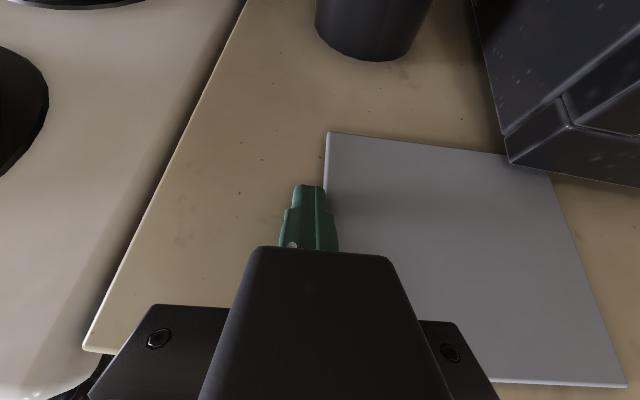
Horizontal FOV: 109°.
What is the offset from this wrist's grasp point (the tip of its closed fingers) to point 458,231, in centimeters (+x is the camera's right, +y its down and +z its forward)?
(11.1, 2.6, 0.3)

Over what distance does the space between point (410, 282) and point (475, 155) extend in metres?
0.131

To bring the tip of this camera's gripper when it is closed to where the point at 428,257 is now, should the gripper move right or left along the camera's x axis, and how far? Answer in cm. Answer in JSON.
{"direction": "right", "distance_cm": 8.3}

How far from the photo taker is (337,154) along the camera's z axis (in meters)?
0.186

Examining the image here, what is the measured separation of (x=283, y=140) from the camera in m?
0.195

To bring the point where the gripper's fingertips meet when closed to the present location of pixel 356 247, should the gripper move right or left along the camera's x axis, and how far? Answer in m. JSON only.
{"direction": "right", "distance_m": 0.033}

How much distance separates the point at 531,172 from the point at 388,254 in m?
0.157

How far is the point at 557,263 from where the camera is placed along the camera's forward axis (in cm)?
17.1

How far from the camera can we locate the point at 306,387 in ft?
0.090

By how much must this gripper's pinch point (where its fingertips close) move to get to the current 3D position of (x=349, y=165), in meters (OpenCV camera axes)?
(0.031, -0.024, 0.015)

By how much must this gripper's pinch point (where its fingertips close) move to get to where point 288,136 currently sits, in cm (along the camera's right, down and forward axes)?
(-1.9, -5.1, 2.8)

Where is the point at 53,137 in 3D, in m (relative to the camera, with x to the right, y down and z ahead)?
(-0.204, -0.048, 0.177)

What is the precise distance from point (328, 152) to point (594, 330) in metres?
0.219

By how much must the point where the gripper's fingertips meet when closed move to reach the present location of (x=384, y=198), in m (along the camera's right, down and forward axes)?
(0.057, 0.002, 0.007)

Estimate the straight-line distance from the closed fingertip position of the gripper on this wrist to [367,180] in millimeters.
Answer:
48

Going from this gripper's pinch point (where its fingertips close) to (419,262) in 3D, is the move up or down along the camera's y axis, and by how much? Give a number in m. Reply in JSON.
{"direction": "down", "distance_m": 0.046}

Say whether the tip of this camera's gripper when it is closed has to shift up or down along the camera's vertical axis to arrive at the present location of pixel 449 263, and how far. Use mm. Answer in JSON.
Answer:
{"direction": "down", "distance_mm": 47}

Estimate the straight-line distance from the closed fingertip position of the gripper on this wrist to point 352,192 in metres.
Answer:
0.033

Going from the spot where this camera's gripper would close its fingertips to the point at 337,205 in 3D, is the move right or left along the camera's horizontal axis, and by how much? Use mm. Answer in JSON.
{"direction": "right", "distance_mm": 21}

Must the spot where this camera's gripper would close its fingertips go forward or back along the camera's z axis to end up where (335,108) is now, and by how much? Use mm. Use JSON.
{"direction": "forward", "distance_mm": 47}
